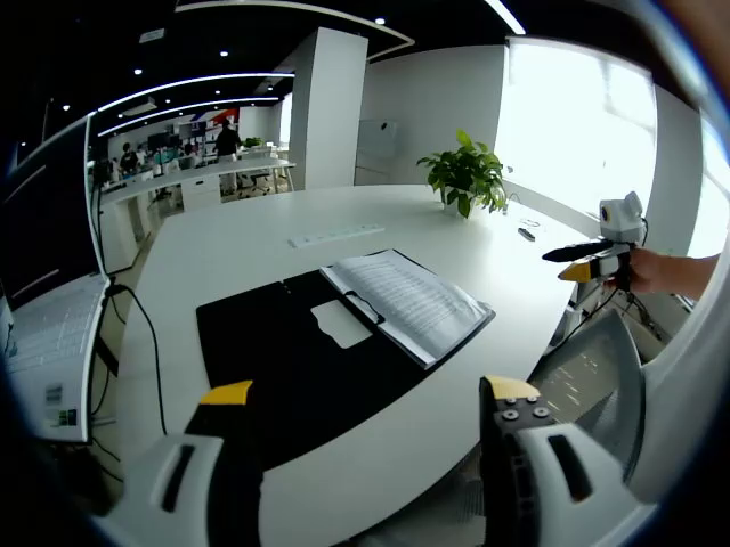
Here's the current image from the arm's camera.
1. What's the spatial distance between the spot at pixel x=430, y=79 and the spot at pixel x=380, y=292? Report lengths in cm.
337.0
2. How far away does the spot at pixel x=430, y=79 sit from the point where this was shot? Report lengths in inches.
92.9
